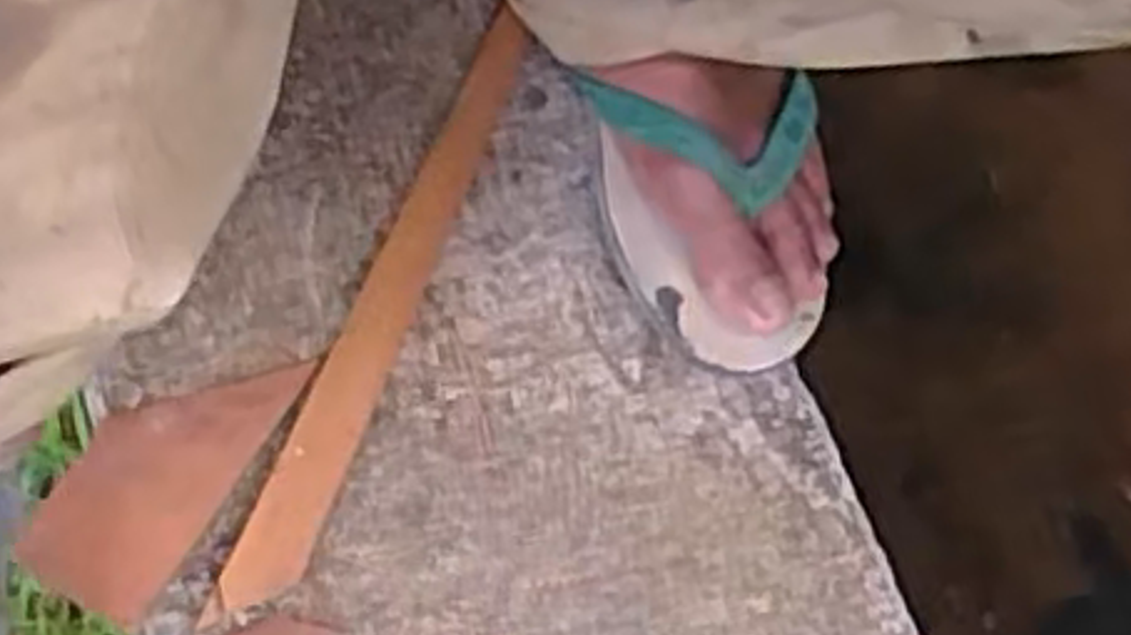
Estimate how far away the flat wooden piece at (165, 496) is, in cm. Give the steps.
Endpoints: (313, 360), (116, 626)
Physical size ≈ 13.4 cm
Apparent size = √((313 - 116)² + (626 - 360)²) = 331 px
Focal length ≈ 1500 px
Depth = focal length · physical size / apparent size = 1500 · 13.4 / 331 = 60.7 cm
